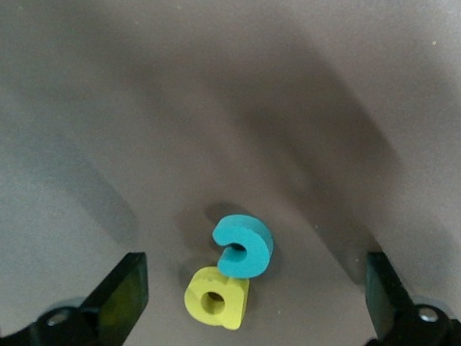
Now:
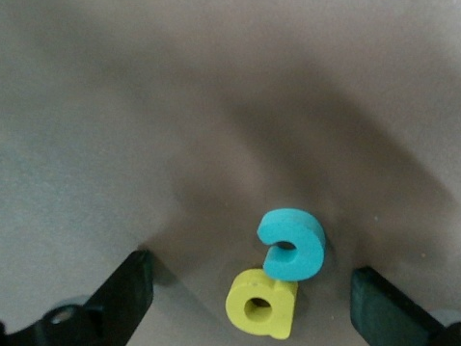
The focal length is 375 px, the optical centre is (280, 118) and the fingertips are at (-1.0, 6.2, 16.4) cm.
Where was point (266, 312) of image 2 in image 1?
[220, 305]
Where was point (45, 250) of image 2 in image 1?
[25, 242]
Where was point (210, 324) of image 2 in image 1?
[172, 314]
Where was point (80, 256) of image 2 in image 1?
[57, 249]
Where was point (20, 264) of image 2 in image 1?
[2, 254]
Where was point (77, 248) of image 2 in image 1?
[55, 241]
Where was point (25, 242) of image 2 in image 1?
[7, 234]
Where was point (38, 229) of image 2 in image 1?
[19, 224]
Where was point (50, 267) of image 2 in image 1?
[29, 258]
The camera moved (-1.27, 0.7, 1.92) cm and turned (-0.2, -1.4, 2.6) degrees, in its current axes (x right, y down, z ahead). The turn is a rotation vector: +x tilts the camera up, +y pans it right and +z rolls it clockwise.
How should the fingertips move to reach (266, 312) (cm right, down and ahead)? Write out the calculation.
Match in image 1: (220, 305)
Lens distortion: small
Without the rotation = (220, 305) rotated by (0.2, 1.4, -2.6) degrees = (238, 305)
Disparity in x = 238 - 266 = -28 px
Pixels from centre = 238 - 280 = -42 px
Depth = (focal length * move right - pixels from centre * move ahead) / disparity = (375 * (-1.27) - (-42) * 1.92) / (-28) = (-476.25 - (-80.64)) / (-28) = -395.61 / (-28) = 14.1 cm
Right of the camera = (x - centre x) * depth / focal length = (266 - 280) * 14.1 / 375 = -0.5 cm
Down from the camera = (y - centre y) * depth / focal length = (312 - 118) * 14.1 / 375 = 7.3 cm
From the fingertips = (right, down, depth) - fingertips = (-0.5, 7.3, 14.1) - (-1.0, 6.2, 16.4) = (0.5, 1.1, -2.3) cm
Between the fingers? yes
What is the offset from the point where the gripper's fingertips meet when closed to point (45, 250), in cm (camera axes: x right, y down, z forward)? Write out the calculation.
Match in image 1: (25, 242)
Lens distortion: small
Without the rotation = (25, 242) rotated by (0.2, 1.4, -2.6) degrees = (44, 250)
Disparity in x = 44 - 45 = -1 px, too small to triangulate
Depth by eye ≈ 14.9 cm
Right of the camera ≈ -9.5 cm
Down from the camera ≈ 5.3 cm
From the fingertips = (right, down, depth) - fingertips = (-9.5, 5.3, 14.9) - (-1.0, 6.2, 16.4) = (-8.5, -0.9, -1.5) cm
Between the fingers? no
